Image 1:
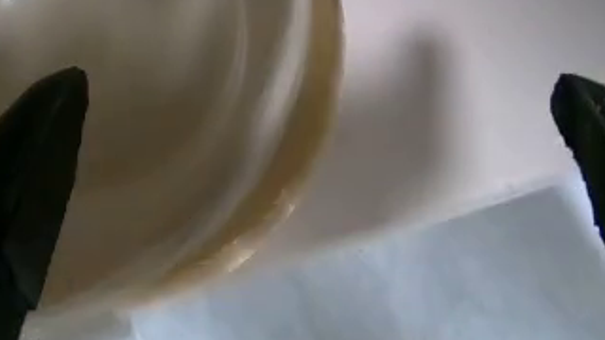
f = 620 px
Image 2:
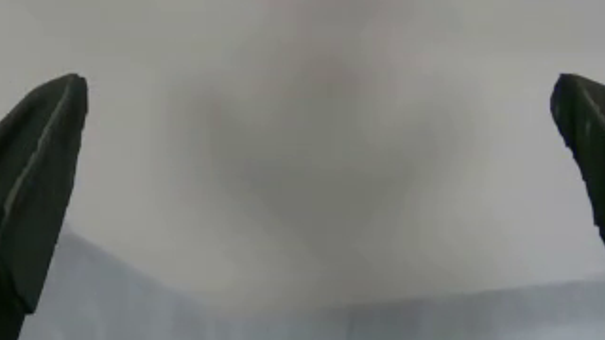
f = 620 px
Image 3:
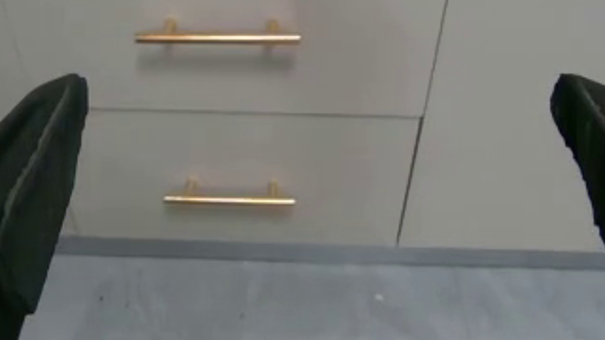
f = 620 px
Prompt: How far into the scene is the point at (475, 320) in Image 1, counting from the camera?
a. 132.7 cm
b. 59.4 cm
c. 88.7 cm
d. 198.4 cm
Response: b.

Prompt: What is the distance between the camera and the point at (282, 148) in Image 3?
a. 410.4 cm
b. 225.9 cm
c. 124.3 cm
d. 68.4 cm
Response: d.

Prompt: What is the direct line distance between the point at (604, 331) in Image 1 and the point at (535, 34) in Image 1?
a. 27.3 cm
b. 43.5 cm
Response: a.

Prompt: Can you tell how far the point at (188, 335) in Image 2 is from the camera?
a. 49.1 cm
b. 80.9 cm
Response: b.

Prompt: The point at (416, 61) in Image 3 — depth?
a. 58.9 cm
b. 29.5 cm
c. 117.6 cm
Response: a.

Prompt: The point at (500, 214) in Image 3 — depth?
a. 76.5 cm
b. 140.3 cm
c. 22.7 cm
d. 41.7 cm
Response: a.

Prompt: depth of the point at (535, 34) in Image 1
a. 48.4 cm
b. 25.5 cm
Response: a.

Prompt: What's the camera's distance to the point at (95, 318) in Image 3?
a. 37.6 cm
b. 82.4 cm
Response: b.

